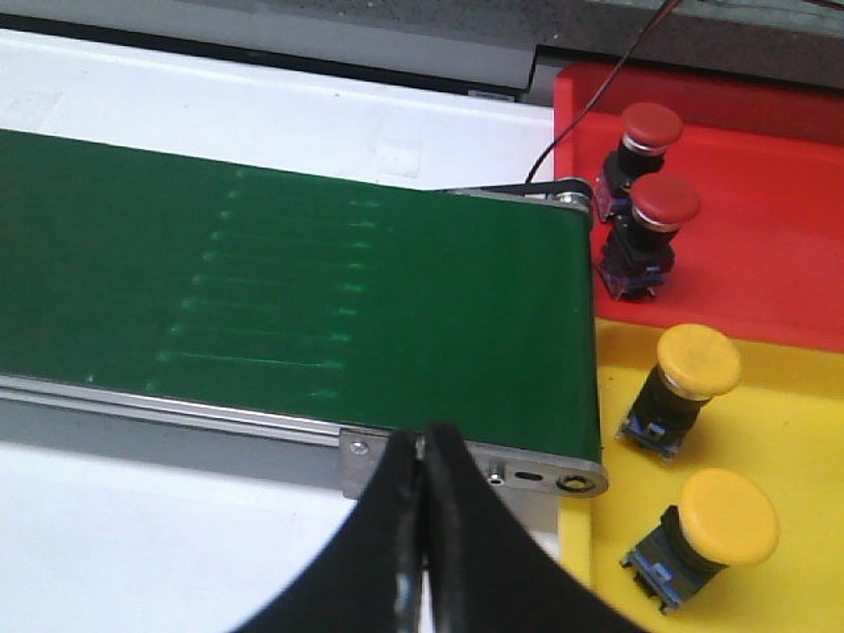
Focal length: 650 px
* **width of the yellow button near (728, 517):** 37 mm.
